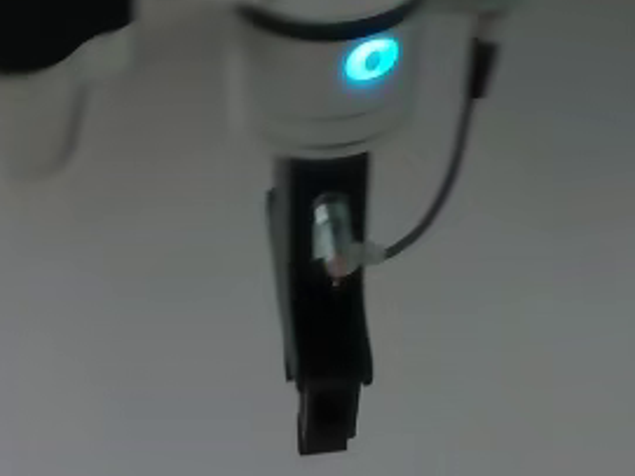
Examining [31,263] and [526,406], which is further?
[31,263]

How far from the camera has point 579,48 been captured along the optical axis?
834 millimetres

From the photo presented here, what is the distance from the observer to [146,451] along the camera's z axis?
688mm

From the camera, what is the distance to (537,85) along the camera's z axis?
818 millimetres

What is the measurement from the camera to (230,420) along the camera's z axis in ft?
2.26

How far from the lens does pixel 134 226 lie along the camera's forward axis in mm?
816

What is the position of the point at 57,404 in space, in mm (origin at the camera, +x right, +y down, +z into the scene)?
(-134, 86, 726)

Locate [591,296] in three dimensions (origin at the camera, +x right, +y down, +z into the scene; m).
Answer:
(0.131, 0.028, 0.691)

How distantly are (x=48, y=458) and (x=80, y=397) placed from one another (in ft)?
0.13

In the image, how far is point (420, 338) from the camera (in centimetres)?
69.8

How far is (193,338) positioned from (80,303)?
0.264ft

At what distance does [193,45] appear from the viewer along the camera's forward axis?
93.7cm

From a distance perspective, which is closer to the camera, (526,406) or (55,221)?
(526,406)

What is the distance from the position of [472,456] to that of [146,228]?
0.855ft

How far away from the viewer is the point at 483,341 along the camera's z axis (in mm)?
687

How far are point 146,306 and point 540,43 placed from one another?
0.28 metres

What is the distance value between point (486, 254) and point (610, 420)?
0.414 ft

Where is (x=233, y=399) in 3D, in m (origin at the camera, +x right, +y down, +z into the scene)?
(-0.041, 0.080, 0.699)

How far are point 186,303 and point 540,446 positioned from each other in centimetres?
21.7

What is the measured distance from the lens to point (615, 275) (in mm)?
698
